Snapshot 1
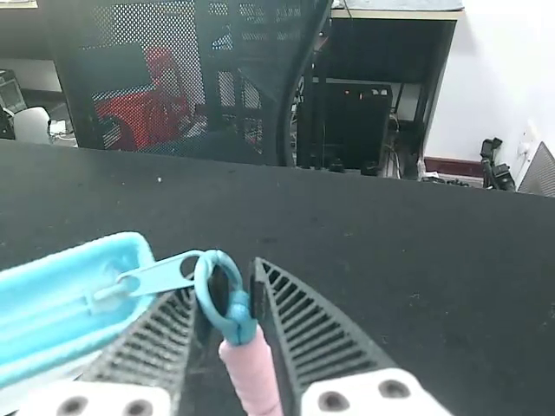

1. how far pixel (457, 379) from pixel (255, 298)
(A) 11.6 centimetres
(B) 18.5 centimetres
(B) 18.5 centimetres
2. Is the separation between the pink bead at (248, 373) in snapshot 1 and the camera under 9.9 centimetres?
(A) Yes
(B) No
(B) No
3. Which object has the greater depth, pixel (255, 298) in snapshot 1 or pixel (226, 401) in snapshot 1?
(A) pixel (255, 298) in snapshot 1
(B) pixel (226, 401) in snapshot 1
(B) pixel (226, 401) in snapshot 1
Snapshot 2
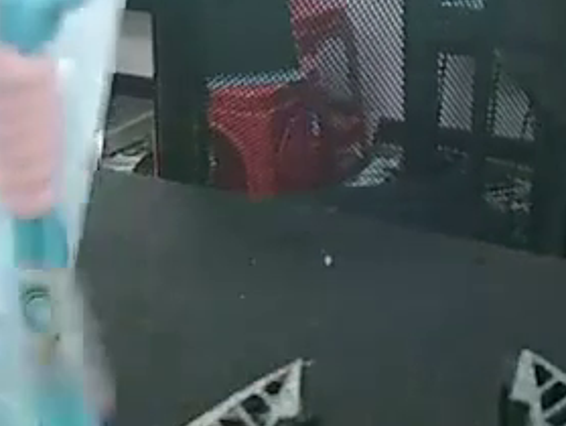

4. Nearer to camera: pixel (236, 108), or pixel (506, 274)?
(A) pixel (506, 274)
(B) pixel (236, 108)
(A) pixel (506, 274)
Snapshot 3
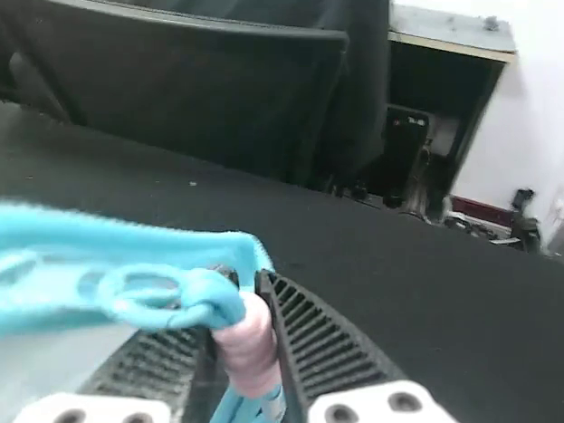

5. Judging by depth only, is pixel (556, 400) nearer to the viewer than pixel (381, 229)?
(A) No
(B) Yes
(B) Yes
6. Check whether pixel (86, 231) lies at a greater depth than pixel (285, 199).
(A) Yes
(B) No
(B) No
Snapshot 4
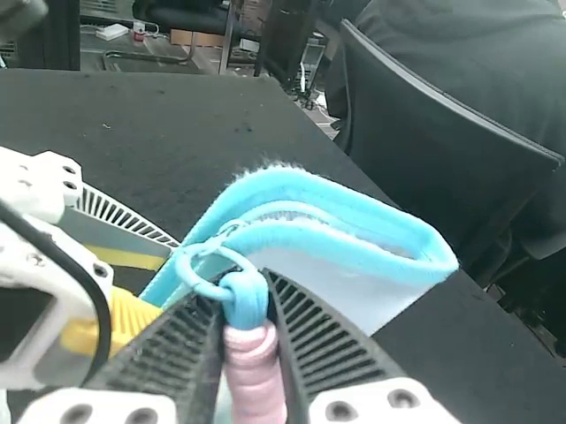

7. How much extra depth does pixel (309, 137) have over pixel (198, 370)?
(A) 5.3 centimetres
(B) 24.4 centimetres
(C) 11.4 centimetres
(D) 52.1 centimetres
(D) 52.1 centimetres
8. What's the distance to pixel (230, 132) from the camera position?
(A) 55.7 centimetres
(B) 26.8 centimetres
(A) 55.7 centimetres
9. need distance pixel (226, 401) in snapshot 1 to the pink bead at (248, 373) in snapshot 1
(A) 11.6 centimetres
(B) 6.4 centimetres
(A) 11.6 centimetres
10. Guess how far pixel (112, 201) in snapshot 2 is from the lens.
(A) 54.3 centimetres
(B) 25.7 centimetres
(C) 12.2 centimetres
(A) 54.3 centimetres
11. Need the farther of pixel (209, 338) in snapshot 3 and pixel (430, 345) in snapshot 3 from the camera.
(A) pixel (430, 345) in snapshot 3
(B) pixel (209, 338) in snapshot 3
(A) pixel (430, 345) in snapshot 3
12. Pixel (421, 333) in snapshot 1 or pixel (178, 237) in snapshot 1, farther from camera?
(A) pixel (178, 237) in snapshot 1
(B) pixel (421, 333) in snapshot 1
(A) pixel (178, 237) in snapshot 1
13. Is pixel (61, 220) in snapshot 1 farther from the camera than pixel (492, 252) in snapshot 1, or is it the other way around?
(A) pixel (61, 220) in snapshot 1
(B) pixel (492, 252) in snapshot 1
(A) pixel (61, 220) in snapshot 1
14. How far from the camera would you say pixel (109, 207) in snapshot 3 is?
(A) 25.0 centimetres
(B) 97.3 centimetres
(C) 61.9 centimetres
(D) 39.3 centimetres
(D) 39.3 centimetres
